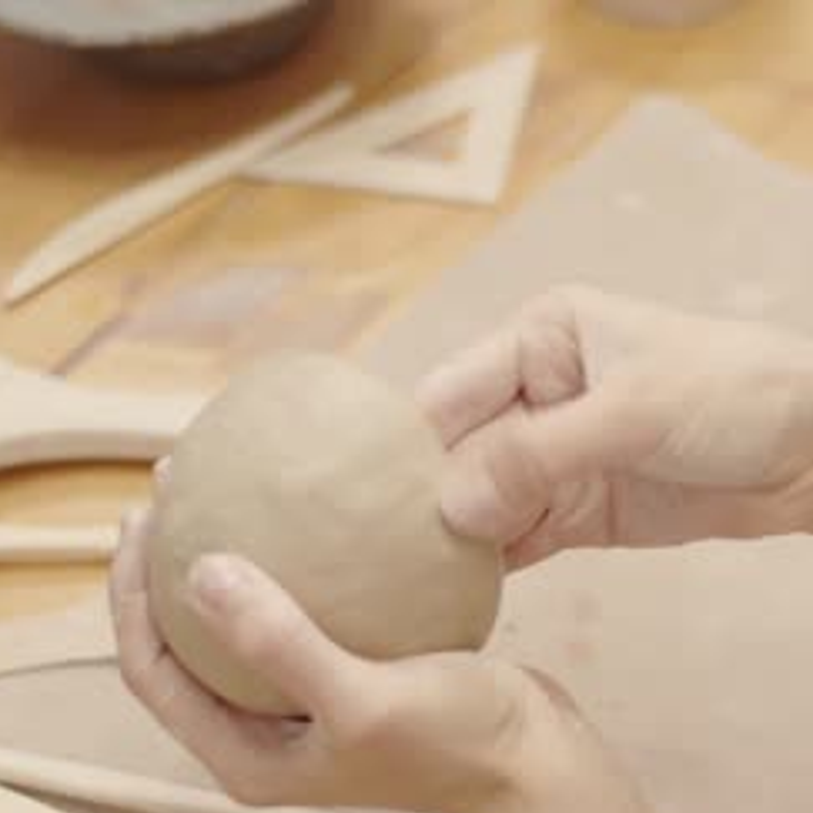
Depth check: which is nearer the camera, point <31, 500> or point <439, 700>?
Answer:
Point <439, 700>
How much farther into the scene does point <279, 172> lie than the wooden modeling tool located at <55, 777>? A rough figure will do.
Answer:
Approx. 218 mm
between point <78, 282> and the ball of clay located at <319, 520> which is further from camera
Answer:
Point <78, 282>
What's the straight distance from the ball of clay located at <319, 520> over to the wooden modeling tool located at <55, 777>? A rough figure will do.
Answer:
Approx. 147 mm
